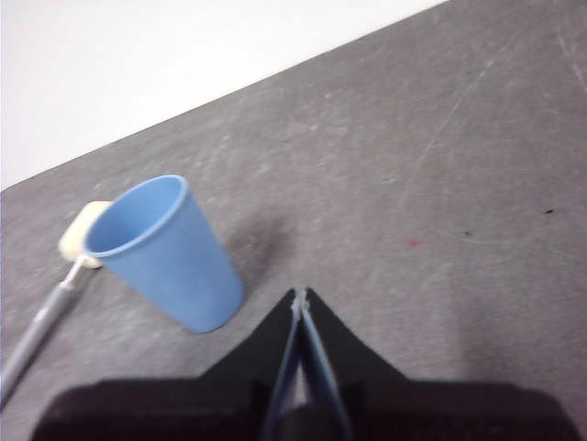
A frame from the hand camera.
Operator: Let me know the depth of the cup at [165, 250]. (in centimetres) Leave out the unit.
Robot: 26.8
Operator: How far is pixel [206, 267] from me, looking through this camera in centimetres? Leave out the unit.
Robot: 29.8
Operator: If I'm looking through this camera, how far away is pixel [249, 138] in centimetres? Leave out the unit.
Robot: 58.8
Operator: how far away is pixel [164, 41] from the camera in this shot
(in centimetres) Leave out the unit.
Robot: 73.9
Operator: How far is pixel [279, 88] from the cup at [165, 250] in centimetres? Leave out the unit.
Robot: 48.6
Operator: Depth of pixel [437, 379] from the viewer in centimetres? Leave out the unit.
Robot: 22.6
